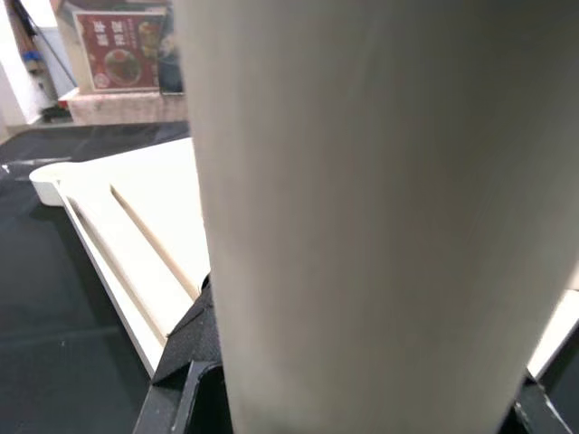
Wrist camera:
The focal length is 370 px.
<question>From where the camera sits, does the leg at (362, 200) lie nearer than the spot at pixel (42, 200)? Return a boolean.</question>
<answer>true</answer>
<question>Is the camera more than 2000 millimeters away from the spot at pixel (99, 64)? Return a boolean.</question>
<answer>false</answer>
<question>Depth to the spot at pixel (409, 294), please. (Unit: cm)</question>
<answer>approximately 5.3 centimeters</answer>
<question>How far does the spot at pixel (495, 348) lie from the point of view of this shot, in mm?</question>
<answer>approximately 56 millimeters</answer>
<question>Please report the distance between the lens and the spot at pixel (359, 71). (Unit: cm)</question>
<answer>approximately 4.7 centimeters</answer>
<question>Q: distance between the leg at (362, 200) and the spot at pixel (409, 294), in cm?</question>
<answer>approximately 1.5 centimeters</answer>
